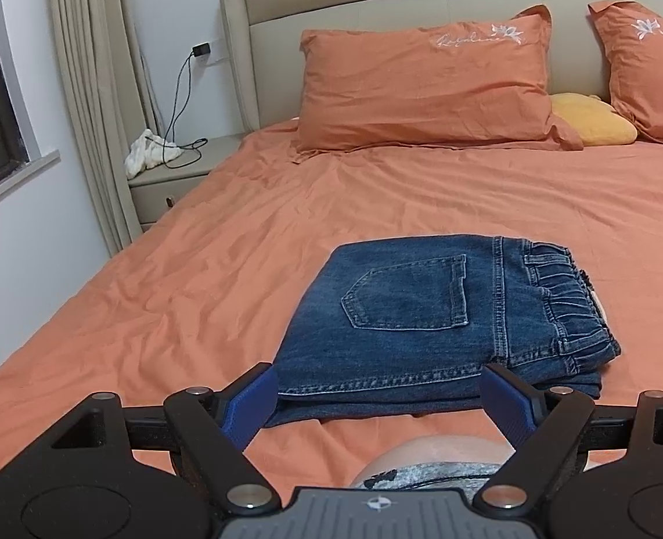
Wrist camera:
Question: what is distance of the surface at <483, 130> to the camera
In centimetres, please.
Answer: Maybe 89.0 cm.

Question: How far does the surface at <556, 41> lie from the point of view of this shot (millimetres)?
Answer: I'd say 939 mm.

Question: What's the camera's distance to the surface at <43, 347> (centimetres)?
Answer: The depth is 55.0 cm.

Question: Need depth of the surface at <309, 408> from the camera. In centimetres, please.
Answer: The camera is 39.2 cm from the surface at <309, 408>.

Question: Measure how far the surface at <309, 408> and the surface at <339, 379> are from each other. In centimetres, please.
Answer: approx 4.3 cm

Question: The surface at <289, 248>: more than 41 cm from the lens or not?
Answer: yes

